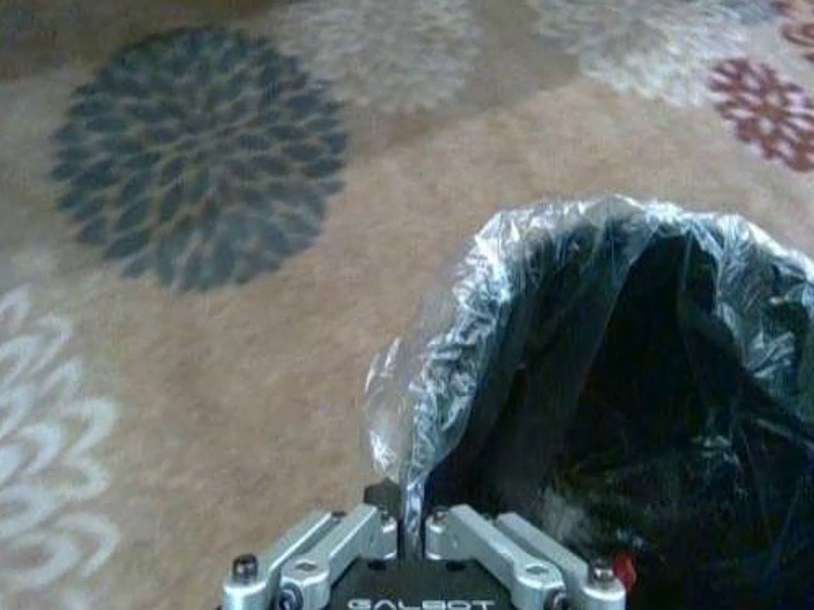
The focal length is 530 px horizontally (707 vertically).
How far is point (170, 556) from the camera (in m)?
0.475
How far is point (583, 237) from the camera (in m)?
0.208
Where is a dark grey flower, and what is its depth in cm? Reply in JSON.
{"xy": [201, 145], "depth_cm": 68.2}
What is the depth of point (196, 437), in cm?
52.3
